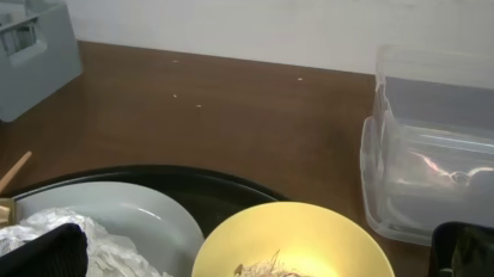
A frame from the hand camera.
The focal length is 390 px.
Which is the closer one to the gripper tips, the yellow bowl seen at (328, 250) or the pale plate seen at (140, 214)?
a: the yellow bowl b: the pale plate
a: the yellow bowl
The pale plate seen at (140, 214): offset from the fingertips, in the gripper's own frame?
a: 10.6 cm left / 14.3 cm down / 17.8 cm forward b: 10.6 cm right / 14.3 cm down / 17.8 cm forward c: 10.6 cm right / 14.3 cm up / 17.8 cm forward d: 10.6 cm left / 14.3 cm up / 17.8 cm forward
a: 10.6 cm left / 14.3 cm down / 17.8 cm forward
